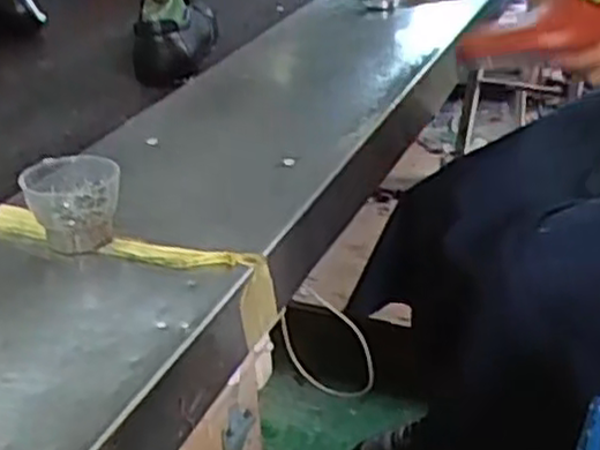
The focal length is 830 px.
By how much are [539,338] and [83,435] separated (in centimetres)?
63.2

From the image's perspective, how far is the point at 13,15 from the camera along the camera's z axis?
3.690 ft

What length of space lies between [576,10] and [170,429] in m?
0.622

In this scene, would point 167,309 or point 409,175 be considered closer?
point 167,309

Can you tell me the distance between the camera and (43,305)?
0.513 metres

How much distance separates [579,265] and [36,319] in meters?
0.579

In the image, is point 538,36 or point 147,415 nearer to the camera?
point 147,415

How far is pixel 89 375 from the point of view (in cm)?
45.2

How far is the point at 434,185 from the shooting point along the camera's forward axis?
1031 millimetres

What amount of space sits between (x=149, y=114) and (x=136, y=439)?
36.7 cm

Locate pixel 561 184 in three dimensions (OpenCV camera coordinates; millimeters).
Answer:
(338, -53, 1061)

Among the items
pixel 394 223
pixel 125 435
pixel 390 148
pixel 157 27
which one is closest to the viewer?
pixel 125 435

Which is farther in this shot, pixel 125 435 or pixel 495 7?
pixel 495 7

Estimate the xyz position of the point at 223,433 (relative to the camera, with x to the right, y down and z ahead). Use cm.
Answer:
(-7.6, 20.5, 81.6)

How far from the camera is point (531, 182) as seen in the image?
105.5 centimetres

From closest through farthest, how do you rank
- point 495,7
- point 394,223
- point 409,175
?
point 394,223 → point 495,7 → point 409,175

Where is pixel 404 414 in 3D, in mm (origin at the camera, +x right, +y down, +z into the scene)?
(177, 321, 1396)

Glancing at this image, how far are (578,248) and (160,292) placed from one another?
19.95 inches

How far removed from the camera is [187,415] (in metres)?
0.466

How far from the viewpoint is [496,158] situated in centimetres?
104.4

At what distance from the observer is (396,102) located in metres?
0.795

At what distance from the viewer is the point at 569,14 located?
83.8 cm

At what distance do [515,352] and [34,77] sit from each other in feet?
2.216
